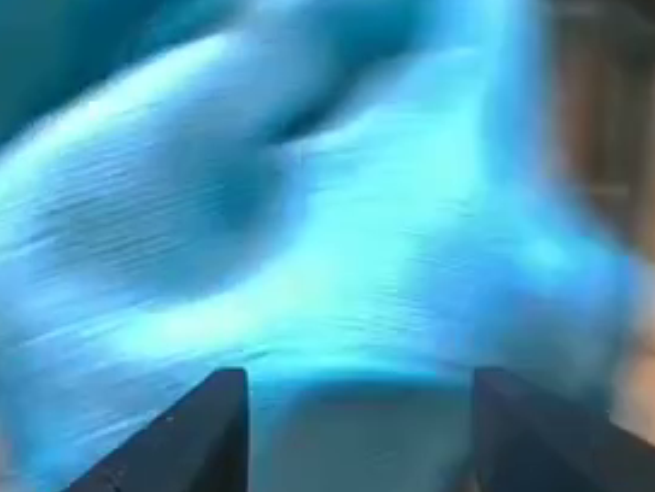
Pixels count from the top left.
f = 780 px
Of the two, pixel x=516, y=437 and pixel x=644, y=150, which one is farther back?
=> pixel x=644, y=150
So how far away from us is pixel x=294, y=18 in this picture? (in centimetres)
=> 19.3 cm
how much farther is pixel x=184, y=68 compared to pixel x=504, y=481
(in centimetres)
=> 9.5 cm
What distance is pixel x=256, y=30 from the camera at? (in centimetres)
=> 19.2 cm
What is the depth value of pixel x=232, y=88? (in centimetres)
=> 18.8 cm
